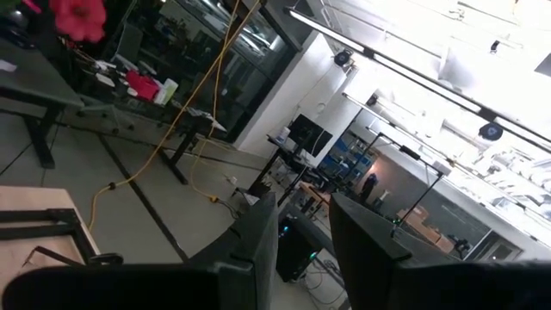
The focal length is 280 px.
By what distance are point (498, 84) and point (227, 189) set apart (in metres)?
3.537

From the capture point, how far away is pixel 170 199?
276.0 centimetres

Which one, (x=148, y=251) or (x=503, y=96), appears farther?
(x=503, y=96)

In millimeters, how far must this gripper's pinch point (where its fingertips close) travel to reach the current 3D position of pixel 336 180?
3374

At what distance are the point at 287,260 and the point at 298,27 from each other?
3.825 m

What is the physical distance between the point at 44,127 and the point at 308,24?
8.941 ft

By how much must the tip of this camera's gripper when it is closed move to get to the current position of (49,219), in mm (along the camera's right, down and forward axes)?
(-587, 141, 577)

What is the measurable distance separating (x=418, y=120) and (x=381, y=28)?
1.862 m

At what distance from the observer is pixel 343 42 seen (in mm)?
2980

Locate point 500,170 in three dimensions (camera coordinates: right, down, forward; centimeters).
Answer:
(341.8, 23.3, 428.3)

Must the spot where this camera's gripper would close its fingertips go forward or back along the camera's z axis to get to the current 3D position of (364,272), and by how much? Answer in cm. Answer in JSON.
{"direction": "back", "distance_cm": 3.6}

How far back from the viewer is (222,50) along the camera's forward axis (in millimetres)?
4045

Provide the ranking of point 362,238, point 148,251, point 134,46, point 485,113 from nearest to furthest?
point 362,238
point 148,251
point 485,113
point 134,46

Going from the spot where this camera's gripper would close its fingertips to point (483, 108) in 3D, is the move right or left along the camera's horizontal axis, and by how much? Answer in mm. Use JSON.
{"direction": "right", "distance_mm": 1752}

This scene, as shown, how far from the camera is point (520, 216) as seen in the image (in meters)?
4.504

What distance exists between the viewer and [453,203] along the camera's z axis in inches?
189.22

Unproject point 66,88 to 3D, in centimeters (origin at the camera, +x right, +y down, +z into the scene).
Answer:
(-82.7, -25.8, 106.4)

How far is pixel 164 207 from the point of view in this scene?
8.412ft

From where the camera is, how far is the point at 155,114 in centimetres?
395.4

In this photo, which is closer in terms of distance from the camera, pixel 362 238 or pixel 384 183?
pixel 362 238

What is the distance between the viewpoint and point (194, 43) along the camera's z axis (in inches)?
150.62

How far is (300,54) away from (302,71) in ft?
1.078

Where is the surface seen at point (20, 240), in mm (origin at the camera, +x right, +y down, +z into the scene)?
(-575, 189, 608)

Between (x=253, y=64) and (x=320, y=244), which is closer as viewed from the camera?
(x=320, y=244)

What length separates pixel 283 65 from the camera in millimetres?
5260

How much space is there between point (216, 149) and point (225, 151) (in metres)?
0.293

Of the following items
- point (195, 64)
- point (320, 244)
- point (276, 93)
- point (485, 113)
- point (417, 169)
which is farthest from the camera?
point (276, 93)
